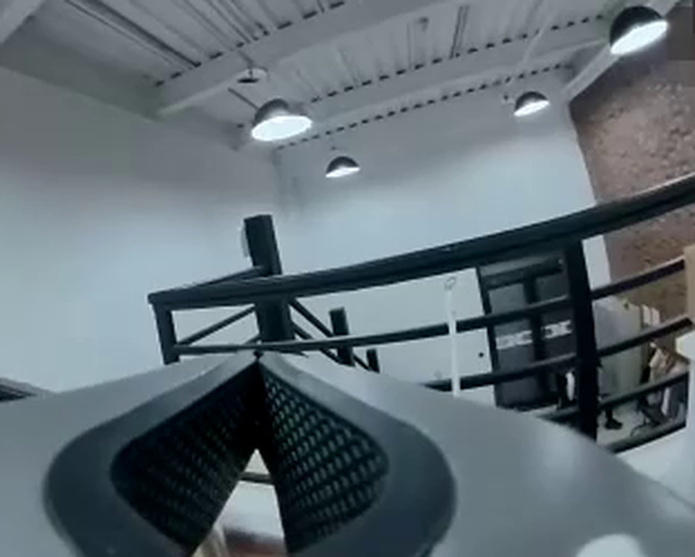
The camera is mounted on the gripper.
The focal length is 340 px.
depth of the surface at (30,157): 1.6 metres
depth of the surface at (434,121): 5.8 metres
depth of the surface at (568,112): 5.5 metres
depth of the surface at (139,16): 1.7 metres
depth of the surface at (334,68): 3.6 metres
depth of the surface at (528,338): 6.5 metres
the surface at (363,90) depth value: 4.2 metres
